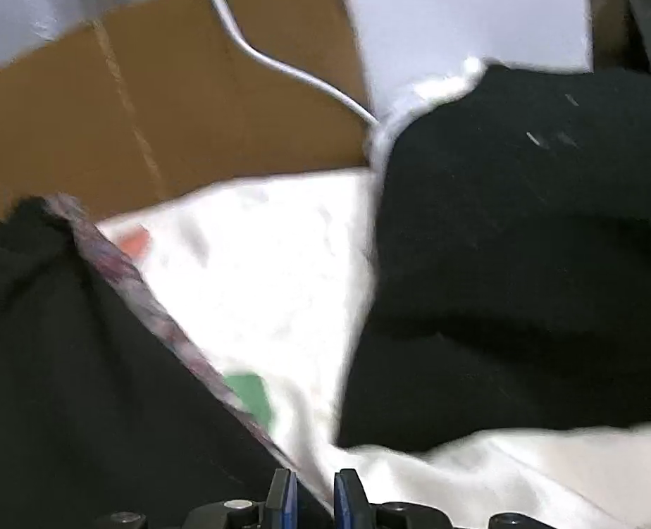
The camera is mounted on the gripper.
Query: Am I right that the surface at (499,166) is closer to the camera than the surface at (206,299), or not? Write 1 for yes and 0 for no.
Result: 1
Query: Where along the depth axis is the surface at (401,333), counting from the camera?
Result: 24.1 cm
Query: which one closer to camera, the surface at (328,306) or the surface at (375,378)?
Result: the surface at (375,378)
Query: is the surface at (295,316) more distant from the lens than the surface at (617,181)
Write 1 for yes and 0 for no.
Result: 1
